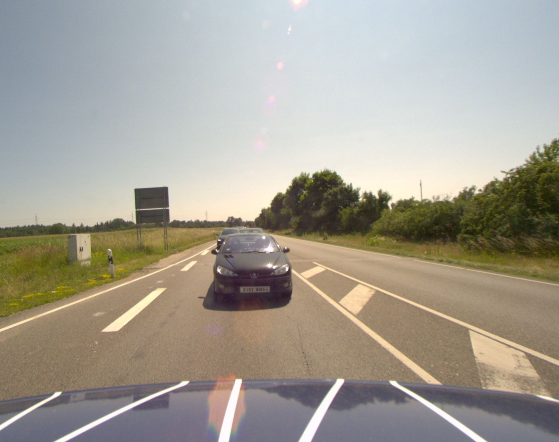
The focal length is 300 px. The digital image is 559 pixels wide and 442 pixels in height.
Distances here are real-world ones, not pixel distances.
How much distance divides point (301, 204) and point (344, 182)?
24.1 ft

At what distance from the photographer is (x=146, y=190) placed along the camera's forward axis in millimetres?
19292

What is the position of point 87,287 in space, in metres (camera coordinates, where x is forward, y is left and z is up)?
(8.18, 5.74, -1.95)

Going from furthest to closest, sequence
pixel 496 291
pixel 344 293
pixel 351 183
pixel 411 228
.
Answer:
pixel 351 183, pixel 411 228, pixel 496 291, pixel 344 293

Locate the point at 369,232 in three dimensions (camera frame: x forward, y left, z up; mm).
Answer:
(27628, -7590, -1040)

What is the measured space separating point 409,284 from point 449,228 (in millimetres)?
14081

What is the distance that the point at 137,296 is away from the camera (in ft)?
23.6

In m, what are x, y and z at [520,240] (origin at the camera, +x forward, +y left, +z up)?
(15.29, -10.70, -0.92)

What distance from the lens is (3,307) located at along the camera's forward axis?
6079 millimetres

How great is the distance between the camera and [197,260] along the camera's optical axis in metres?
14.8

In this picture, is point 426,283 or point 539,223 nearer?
point 426,283

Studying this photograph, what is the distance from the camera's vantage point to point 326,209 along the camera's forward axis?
40.4 meters

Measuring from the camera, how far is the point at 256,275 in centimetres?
577

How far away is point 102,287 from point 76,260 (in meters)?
4.01

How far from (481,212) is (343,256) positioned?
749cm

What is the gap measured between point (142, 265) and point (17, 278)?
15.3 feet

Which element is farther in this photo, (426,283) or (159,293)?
(426,283)

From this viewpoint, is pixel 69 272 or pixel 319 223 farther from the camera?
pixel 319 223

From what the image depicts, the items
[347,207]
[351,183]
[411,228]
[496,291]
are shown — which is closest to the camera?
[496,291]

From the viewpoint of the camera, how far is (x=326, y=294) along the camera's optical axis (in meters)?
7.33

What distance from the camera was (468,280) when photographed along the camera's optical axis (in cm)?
912

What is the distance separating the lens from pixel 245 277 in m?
5.59

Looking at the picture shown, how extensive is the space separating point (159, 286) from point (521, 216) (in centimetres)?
1482
